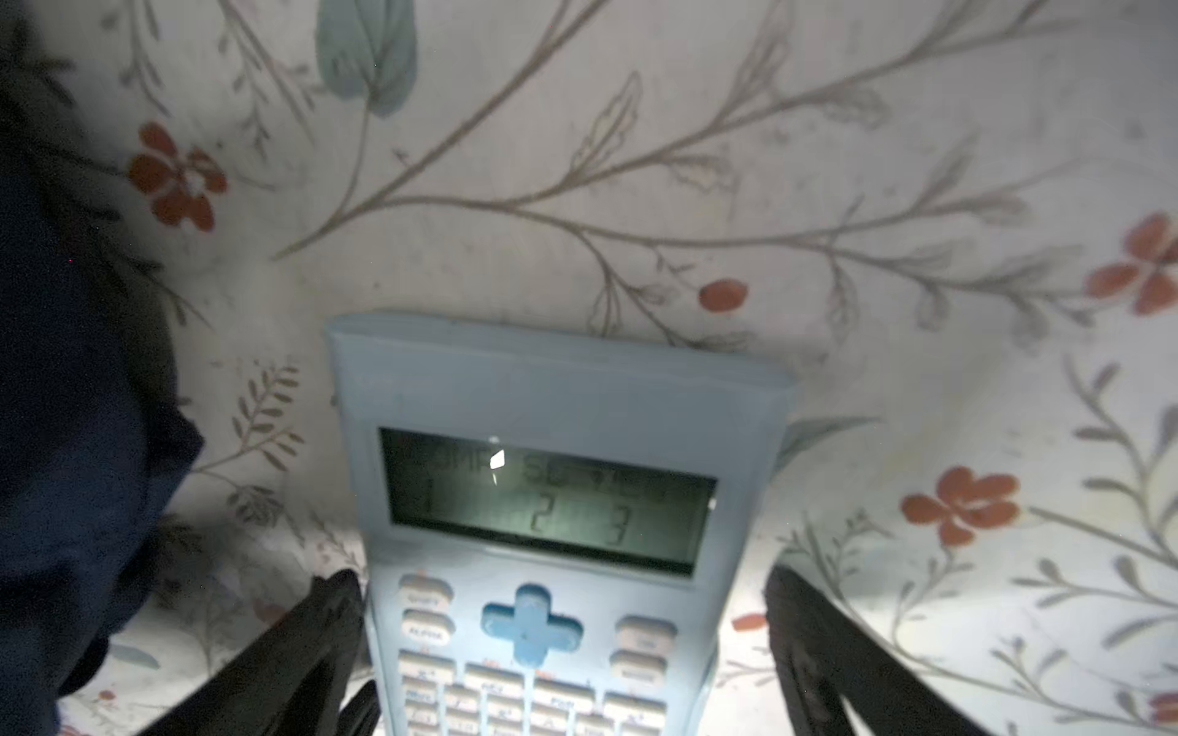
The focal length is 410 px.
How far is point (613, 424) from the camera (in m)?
0.070
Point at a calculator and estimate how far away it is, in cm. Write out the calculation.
Location: (562, 466)
Opposite edges: (359, 524), (750, 524)
Size in the image = 750 - 359 = 391 px
Real size ≈ 7.6 cm
Distance from the camera = focal length · real size / size in the image = 410 · 7.6 / 391 = 8.0 cm
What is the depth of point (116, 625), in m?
0.116
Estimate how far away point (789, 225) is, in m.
0.067
